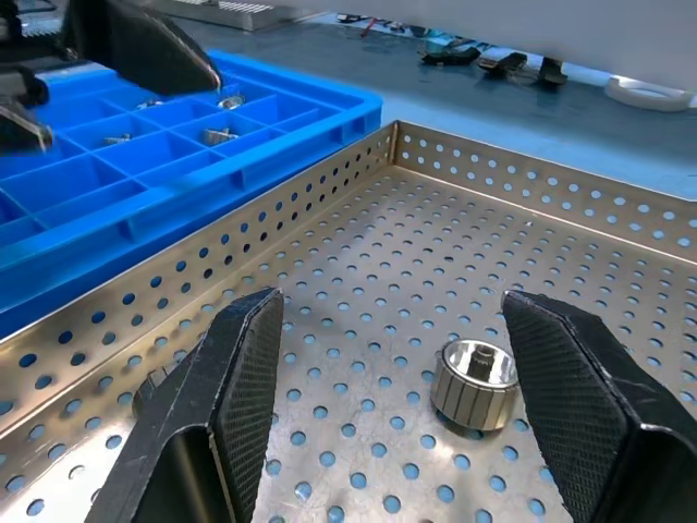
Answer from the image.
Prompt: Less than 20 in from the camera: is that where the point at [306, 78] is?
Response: Yes

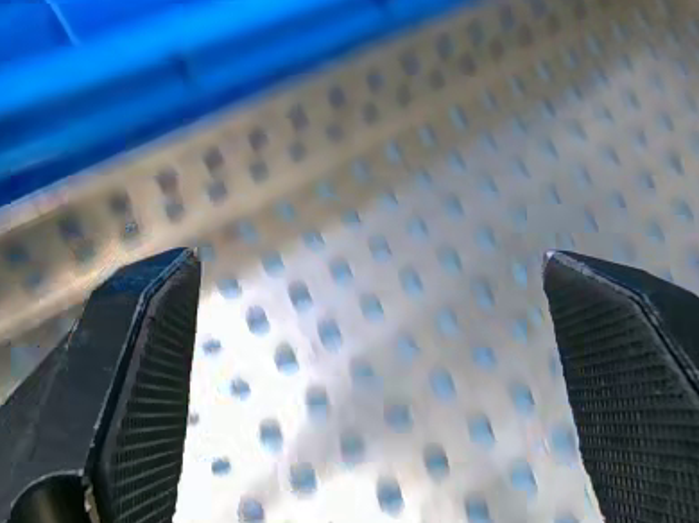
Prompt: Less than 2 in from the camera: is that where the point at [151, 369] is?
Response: No

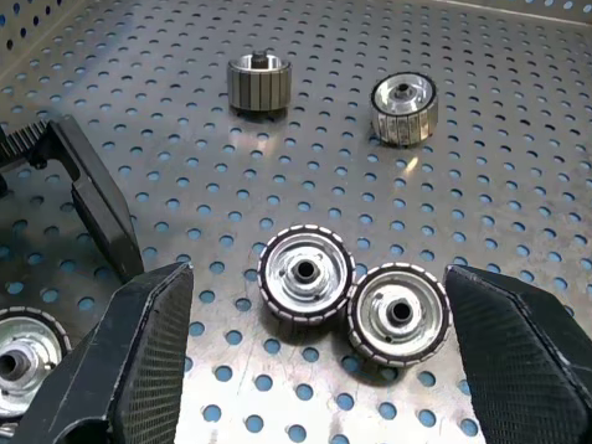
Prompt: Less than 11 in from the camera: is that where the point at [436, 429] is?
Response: Yes

